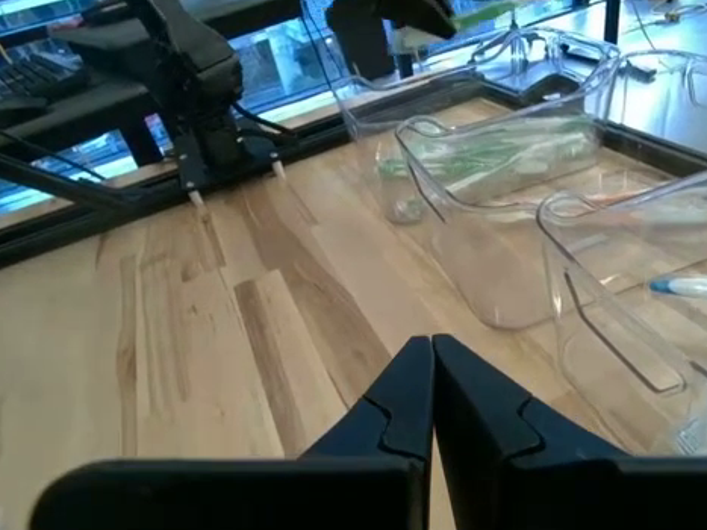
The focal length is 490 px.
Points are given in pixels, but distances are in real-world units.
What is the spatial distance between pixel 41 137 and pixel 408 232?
28.57 inches

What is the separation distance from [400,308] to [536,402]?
30.7 cm

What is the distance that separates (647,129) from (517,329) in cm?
28.5

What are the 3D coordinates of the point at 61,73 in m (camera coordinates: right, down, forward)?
(-0.583, -0.383, 1.022)

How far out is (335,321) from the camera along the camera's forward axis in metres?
0.384

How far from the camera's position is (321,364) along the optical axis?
349mm

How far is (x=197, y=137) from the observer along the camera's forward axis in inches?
24.19

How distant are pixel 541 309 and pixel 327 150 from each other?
40.6cm

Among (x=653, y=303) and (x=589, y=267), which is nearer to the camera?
(x=653, y=303)

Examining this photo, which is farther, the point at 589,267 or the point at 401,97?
the point at 401,97

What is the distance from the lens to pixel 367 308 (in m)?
0.386

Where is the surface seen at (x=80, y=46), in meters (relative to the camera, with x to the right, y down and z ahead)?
(-0.571, -0.460, 1.071)

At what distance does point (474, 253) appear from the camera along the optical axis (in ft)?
1.340

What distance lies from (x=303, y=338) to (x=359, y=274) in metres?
0.080

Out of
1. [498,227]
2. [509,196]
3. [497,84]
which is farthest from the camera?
[497,84]

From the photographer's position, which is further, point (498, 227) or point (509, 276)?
point (498, 227)

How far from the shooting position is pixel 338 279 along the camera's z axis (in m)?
0.427

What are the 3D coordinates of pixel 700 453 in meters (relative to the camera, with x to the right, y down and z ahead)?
(0.167, 0.091, 0.222)

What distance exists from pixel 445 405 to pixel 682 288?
274mm

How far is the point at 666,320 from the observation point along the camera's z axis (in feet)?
0.994

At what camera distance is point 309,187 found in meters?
0.587

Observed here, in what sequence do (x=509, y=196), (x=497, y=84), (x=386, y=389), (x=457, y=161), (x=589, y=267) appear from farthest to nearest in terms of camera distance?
(x=497, y=84), (x=457, y=161), (x=509, y=196), (x=589, y=267), (x=386, y=389)

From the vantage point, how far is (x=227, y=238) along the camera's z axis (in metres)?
0.529
